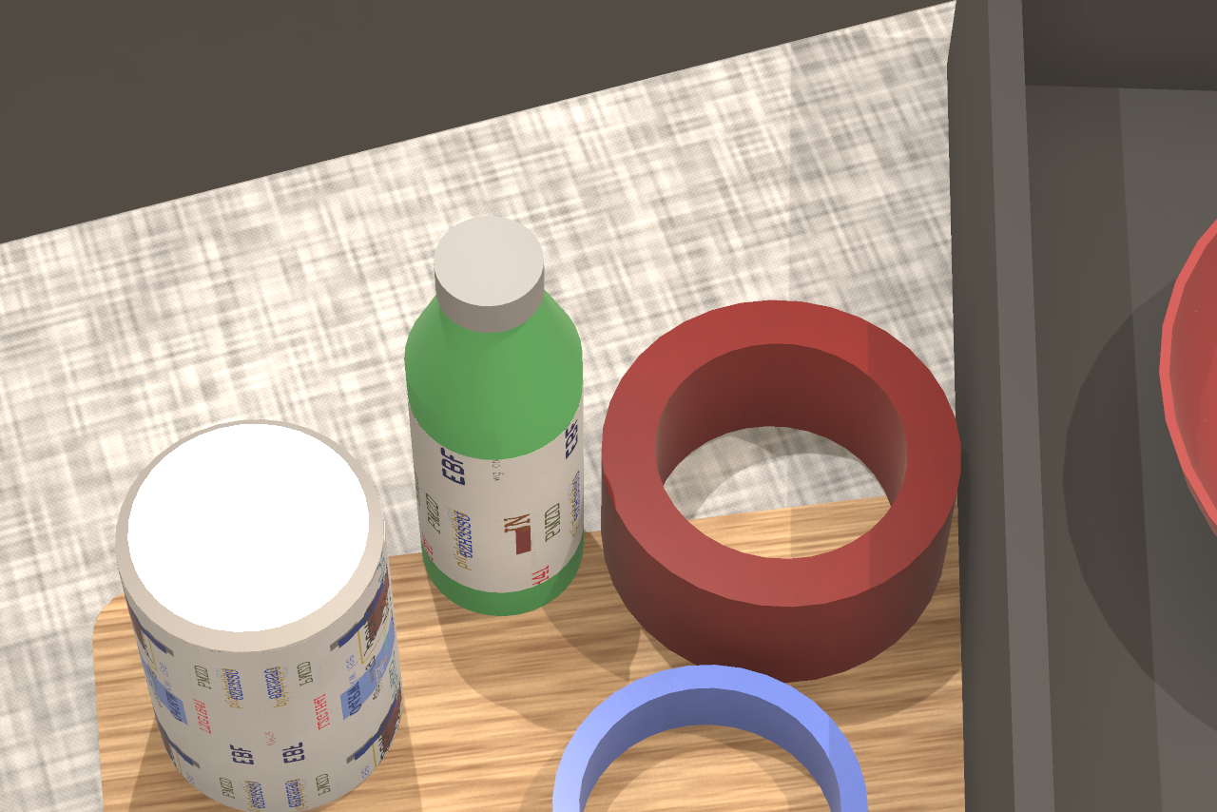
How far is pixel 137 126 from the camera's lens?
207.3 centimetres

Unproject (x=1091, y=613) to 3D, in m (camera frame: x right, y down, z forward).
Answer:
(0.148, 0.064, 0.998)

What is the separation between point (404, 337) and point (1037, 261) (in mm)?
210

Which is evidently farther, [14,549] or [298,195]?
[298,195]

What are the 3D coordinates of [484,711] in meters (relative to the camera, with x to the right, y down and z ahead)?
(-0.038, 0.093, 0.983)

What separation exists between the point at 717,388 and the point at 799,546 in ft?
0.183

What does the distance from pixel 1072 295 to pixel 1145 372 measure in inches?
1.44

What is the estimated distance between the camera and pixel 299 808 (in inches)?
37.75

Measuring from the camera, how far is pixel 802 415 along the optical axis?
103.0cm

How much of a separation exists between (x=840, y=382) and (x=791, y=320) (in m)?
0.025

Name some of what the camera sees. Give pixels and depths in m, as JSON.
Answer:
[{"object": "bottle", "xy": [496, 424], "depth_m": 0.908}]

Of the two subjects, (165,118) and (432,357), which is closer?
(432,357)

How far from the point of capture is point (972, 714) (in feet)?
3.130

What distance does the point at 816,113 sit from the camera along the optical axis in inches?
43.63

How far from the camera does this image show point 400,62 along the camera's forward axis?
2102mm

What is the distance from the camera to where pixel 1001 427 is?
0.897 meters

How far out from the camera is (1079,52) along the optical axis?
1.092 m

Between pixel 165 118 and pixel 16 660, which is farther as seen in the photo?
pixel 165 118
